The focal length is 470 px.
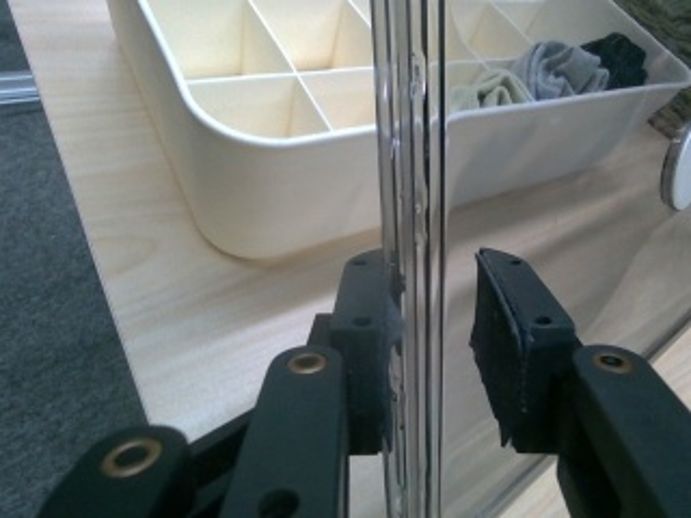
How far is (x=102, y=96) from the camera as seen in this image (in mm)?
244

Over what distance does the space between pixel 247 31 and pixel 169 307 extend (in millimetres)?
149

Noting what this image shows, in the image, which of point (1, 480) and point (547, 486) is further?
point (1, 480)

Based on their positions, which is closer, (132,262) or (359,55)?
(132,262)

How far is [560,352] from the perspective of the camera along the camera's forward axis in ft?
0.233

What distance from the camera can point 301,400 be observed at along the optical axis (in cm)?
6.4

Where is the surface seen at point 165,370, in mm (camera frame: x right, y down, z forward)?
(-64, 40, 174)

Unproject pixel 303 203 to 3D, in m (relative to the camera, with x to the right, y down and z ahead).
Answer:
(-0.015, -0.021, 0.179)

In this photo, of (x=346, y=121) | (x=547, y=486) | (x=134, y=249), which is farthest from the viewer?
(x=346, y=121)

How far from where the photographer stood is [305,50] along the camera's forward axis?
0.278m

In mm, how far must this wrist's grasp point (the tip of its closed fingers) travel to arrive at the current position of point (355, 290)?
27

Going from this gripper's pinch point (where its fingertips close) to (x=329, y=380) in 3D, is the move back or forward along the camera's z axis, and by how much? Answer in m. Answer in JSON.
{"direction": "back", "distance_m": 0.043}

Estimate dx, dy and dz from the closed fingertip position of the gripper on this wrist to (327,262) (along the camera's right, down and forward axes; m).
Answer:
(-0.029, -0.005, 0.103)

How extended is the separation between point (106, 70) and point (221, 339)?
166mm

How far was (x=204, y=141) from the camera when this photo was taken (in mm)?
149

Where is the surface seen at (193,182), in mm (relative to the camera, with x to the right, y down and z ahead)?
(-56, -29, 179)

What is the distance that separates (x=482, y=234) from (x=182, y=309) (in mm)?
153

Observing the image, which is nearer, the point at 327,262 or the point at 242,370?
the point at 242,370

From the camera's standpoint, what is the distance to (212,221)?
0.188 metres

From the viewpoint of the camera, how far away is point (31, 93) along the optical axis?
3.530ft

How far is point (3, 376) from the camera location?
763 millimetres

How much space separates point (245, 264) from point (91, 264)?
80.7 centimetres

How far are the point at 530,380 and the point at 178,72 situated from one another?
0.437 feet

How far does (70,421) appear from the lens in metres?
0.747

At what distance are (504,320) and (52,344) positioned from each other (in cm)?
89.1

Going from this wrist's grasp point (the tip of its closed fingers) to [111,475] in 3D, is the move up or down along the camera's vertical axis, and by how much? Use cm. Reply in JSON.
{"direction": "down", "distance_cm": 1.8}

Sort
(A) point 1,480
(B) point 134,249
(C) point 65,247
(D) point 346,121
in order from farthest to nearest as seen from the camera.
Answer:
1. (C) point 65,247
2. (A) point 1,480
3. (D) point 346,121
4. (B) point 134,249
